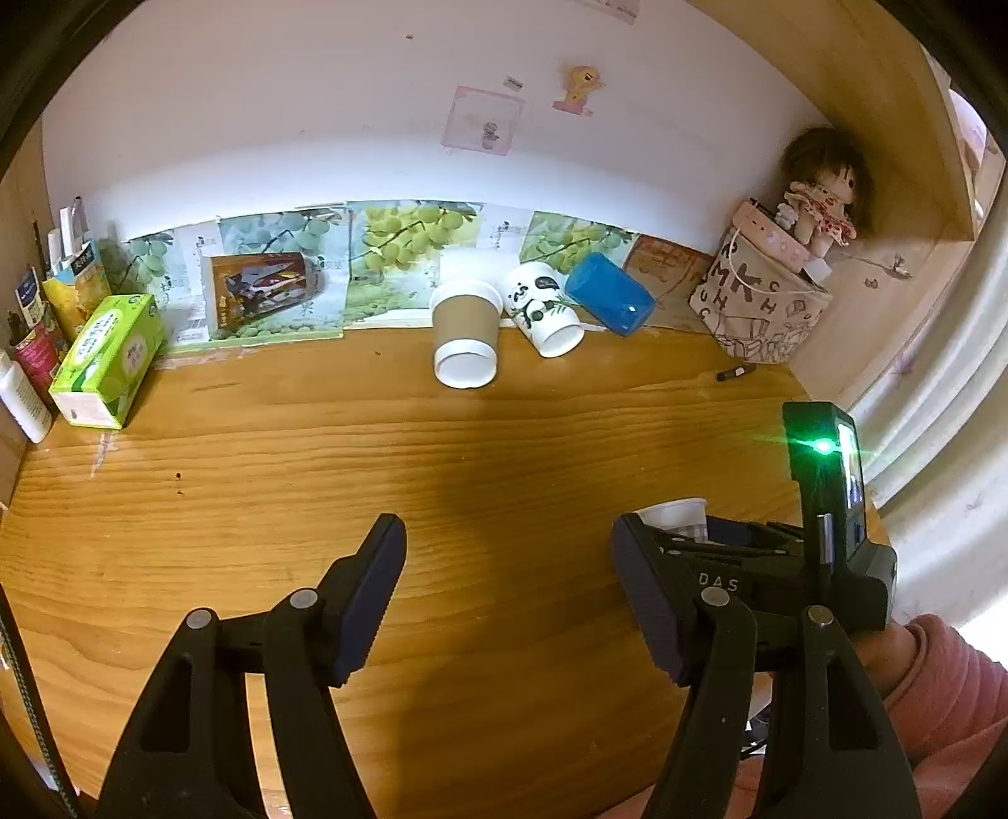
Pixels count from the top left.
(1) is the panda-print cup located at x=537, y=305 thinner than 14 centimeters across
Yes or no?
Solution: yes
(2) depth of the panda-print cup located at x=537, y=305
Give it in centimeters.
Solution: 36.9 centimeters
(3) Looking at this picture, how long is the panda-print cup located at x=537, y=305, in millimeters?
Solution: 102 millimeters
